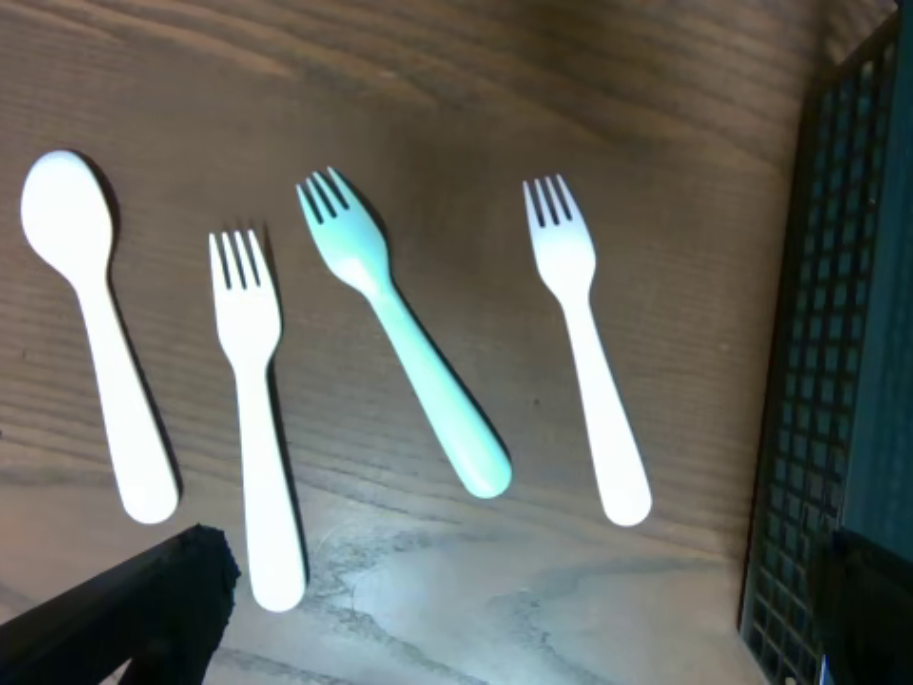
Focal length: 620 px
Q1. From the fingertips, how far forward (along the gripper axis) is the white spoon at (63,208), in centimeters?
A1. Around 18.1 cm forward.

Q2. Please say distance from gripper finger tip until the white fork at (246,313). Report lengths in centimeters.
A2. Something like 20.7 cm.

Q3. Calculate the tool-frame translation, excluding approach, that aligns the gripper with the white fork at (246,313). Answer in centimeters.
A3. Move the gripper 11.4 cm left and 3.1 cm down.

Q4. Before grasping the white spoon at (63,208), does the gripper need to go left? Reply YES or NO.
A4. YES

